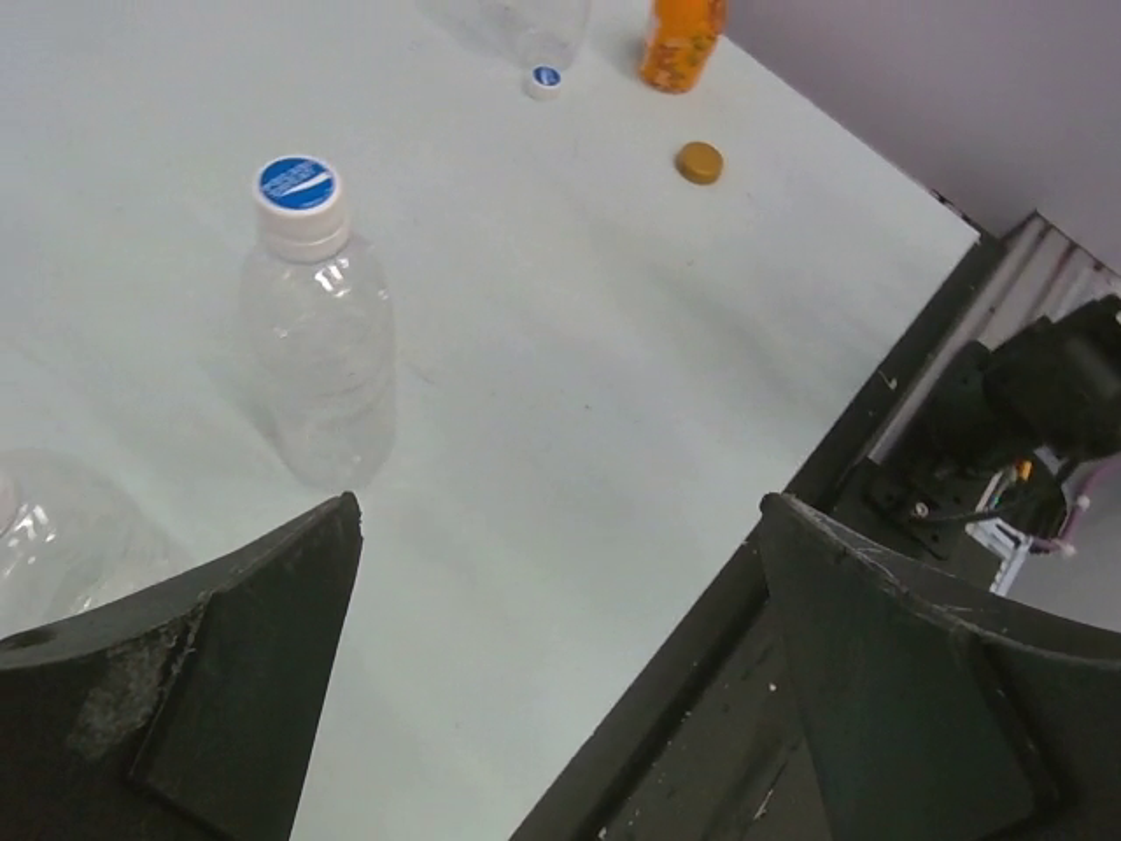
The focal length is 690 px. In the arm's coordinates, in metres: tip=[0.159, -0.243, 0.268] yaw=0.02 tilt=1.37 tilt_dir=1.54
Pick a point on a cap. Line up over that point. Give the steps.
Cap: pixel (298, 191)
Going straight down, the gripper lands at: (462, 673)
Gap right in the image: about -0.081 m
Gap up in the image: about 0.124 m
Image right, in the arm's axes = (cos(yaw), sin(yaw)) = (cos(0.02), sin(0.02)) = (1.000, 0.020)
Image up, in the arm's axes = (-sin(yaw), cos(yaw)) = (-0.020, 1.000)
Move = gap right * image right + gap up * image up = -0.081 * (1.000, 0.020) + 0.124 * (-0.020, 1.000) = (-0.083, 0.122) m
Goal = tip + move = (0.159, -0.243) + (-0.083, 0.122) = (0.076, -0.121) m
Length of the move = sqrt((-0.083)^2 + 0.122^2) = 0.148 m
Lined up already (within 0.02 m)? 0.148 >= 0.02, so no
